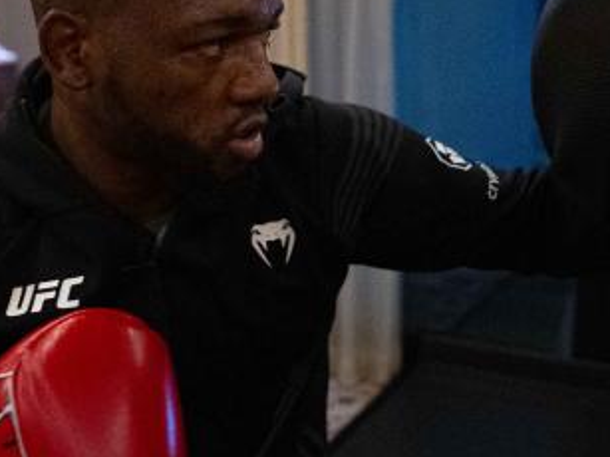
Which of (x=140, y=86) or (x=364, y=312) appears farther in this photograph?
(x=364, y=312)

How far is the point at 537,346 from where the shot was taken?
3.32 meters

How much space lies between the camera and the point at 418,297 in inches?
142

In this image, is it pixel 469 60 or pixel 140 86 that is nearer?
pixel 140 86

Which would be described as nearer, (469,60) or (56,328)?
(56,328)

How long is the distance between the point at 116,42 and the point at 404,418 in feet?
7.39

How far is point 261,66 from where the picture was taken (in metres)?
0.99

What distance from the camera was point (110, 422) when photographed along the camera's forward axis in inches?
34.8

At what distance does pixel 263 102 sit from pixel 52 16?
9.2 inches

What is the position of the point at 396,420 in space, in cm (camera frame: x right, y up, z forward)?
(29, -60, 301)

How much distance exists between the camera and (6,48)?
26.7 ft

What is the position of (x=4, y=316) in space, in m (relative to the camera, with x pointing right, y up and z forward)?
(-0.31, -0.09, 1.01)

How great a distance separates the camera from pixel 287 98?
1155 millimetres

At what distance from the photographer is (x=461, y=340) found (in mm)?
3361

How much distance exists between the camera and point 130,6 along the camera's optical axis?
3.12 feet

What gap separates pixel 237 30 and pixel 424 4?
256 cm

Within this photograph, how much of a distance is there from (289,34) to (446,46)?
744 mm

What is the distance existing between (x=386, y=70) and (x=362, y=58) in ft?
0.30

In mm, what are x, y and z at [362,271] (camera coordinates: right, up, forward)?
(197, -145, 3281)

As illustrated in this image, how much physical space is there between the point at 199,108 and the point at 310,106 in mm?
251

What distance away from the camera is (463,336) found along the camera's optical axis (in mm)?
3403
